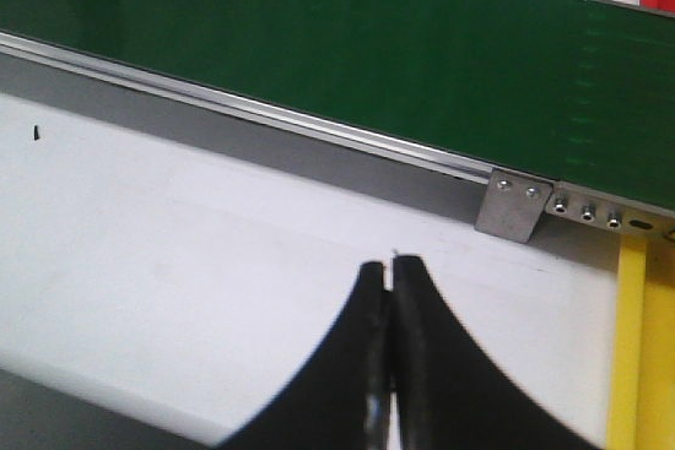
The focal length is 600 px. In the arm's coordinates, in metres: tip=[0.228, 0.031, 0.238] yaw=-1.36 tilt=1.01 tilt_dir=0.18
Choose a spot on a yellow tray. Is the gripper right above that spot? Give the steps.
Yellow tray: at (667, 352)
Spot straight below the gripper: below the image
Gap right in the image ≈ 0.159 m
Gap up in the image ≈ 0.066 m
Image right, in the arm's axes = (cos(yaw), sin(yaw)) = (cos(-1.36), sin(-1.36)) = (0.209, -0.978)
Image up, in the arm's axes = (-sin(yaw), cos(yaw)) = (0.978, 0.209)
Move = gap right * image right + gap up * image up = 0.159 * (0.209, -0.978) + 0.066 * (0.978, 0.209) = (0.098, -0.142) m
Goal = tip + move = (0.228, 0.031) + (0.098, -0.142) = (0.326, -0.111) m
Length of the move = sqrt(0.098^2 + (-0.142)^2) = 0.173 m
Lined up (within 0.02 m)? 0.173 >= 0.02, so no
